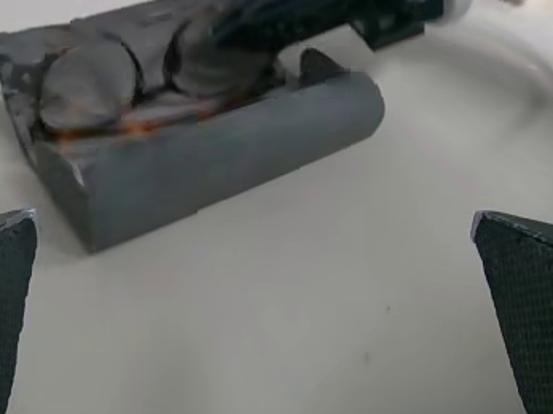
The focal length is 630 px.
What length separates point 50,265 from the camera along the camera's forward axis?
0.227 metres

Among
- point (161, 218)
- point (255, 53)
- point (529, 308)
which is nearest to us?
point (529, 308)

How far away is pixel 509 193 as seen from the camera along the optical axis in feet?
0.955

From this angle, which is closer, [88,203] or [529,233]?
[529,233]

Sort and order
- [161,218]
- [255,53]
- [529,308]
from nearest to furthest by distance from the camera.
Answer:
[529,308]
[161,218]
[255,53]

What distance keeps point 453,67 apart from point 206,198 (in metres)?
0.181

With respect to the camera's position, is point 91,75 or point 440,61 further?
point 440,61

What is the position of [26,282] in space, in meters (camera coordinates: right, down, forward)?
(-0.039, 0.012, 0.095)

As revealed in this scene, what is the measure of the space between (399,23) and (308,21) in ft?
0.137

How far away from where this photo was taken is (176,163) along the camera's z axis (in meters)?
0.248

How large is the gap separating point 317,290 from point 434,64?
7.30 inches

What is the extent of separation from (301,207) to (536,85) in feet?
0.574

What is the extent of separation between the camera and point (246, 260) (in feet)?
0.795

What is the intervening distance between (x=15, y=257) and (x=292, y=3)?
0.230m

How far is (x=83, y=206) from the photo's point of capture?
23.2cm

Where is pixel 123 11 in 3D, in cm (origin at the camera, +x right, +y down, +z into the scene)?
(-7.4, -9.5, 29.7)

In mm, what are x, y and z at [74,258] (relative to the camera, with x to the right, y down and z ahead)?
(-76, 20, 231)

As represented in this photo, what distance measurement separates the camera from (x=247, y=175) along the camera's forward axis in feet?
0.884

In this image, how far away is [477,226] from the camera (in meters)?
0.107

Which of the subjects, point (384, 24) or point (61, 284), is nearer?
point (61, 284)

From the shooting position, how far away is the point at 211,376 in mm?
202

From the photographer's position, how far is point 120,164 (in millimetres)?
234

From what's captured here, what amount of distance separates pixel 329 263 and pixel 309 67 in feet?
0.375
